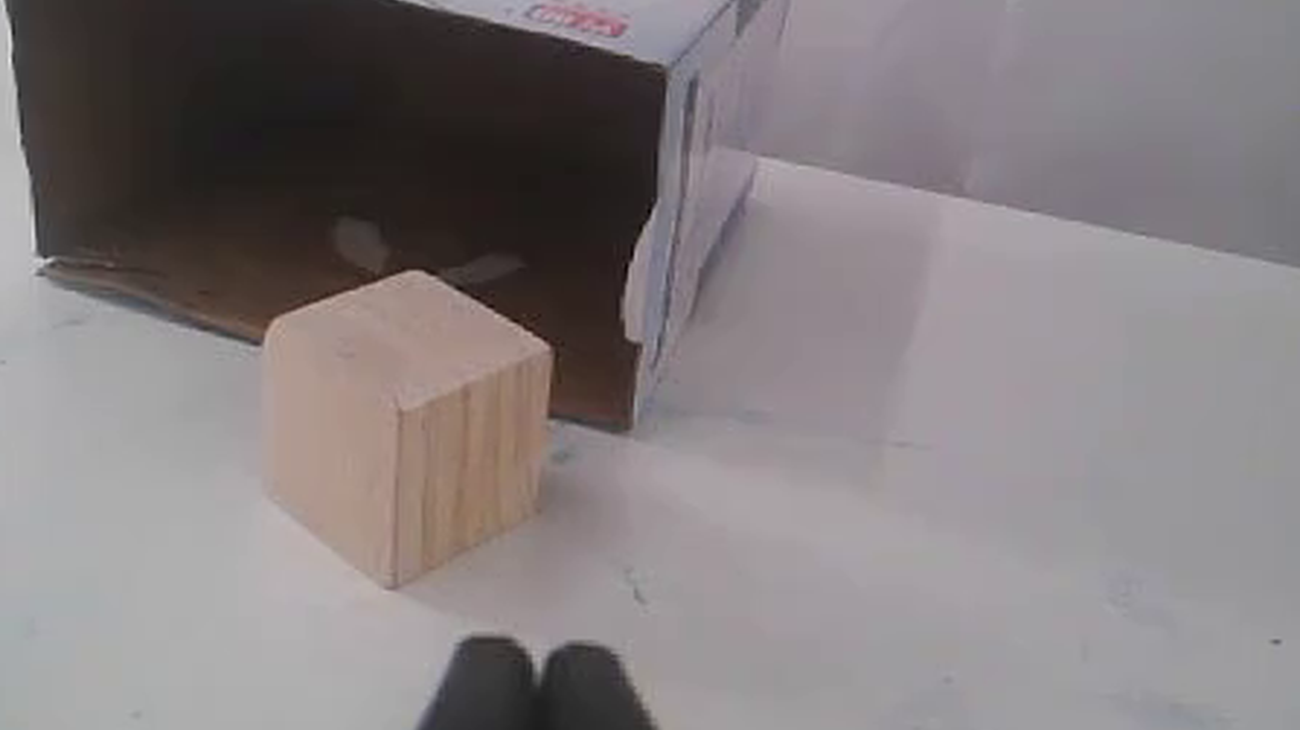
Tell me how wide the pale wooden cube is.
A. 8cm
B. 5cm
C. 15cm
D. 3cm
A. 8cm
